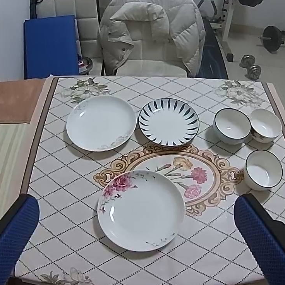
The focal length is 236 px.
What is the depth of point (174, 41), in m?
1.20
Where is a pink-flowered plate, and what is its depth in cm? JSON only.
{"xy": [142, 211], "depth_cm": 53.2}
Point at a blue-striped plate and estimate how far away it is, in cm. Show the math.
Pixel: (169, 122)
Edge pixels: (139, 113), (198, 132)
Size in the image = sqrt((198 - 139)**2 + (132 - 113)**2) = 62 px
True size ~ 18.2 cm
Depth = focal length * true size / size in the image = 236 * 18.2 / 62 = 69.3 cm
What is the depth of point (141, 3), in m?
1.09
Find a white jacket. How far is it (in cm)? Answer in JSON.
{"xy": [153, 33], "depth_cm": 120.5}
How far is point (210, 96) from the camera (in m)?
0.76
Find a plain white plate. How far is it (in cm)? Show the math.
Pixel: (101, 122)
Edge pixels: (65, 129), (137, 117)
Size in the image = sqrt((137 - 65)**2 + (129 - 117)**2) = 73 px
True size ~ 21.5 cm
Depth = focal length * true size / size in the image = 236 * 21.5 / 73 = 69.5 cm
